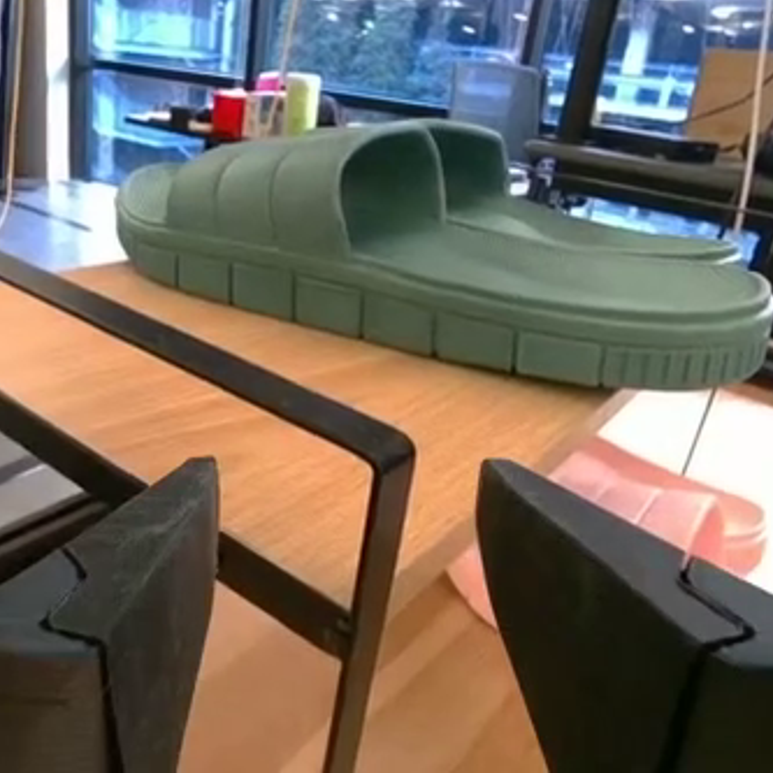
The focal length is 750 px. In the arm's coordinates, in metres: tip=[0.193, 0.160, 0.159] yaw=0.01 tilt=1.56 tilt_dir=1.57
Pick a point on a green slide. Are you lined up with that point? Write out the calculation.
Green slide: at (295, 228)
Going straight down, the gripper lands at: (354, 493)
Offset right in the picture ≈ -0.008 m
Offset up in the picture ≈ 0.133 m
Picture right, in the arm's axes = (cos(yaw), sin(yaw)) = (cos(0.01), sin(0.01)) = (1.000, 0.010)
Picture up, in the arm's axes = (-sin(yaw), cos(yaw)) = (-0.010, 1.000)
Move = offset right * picture right + offset up * picture up = -0.008 * (1.000, 0.010) + 0.133 * (-0.010, 1.000) = (-0.009, 0.133) m
Goal = tip + move = (0.193, 0.160) + (-0.009, 0.133) = (0.184, 0.293) m
Length of the move = sqrt((-0.009)^2 + 0.133^2) = 0.133 m
Lined up (within 0.02 m)? 0.133 >= 0.02, so no
